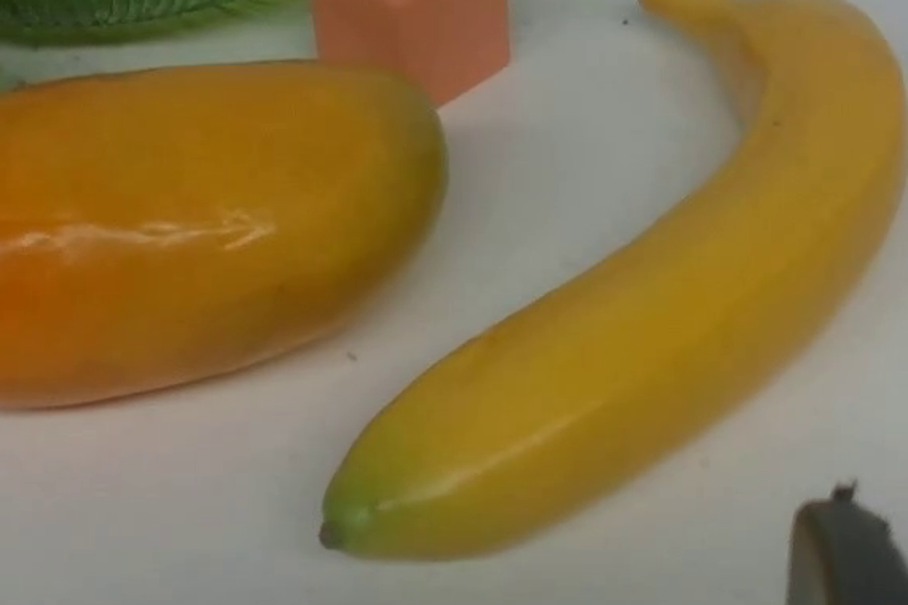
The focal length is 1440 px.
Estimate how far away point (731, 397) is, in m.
0.268
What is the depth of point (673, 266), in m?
0.266
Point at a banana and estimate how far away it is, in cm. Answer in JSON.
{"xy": [588, 384], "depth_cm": 25.0}
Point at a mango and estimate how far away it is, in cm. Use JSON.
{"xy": [142, 225], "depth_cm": 25.9}
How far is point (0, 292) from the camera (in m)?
0.256
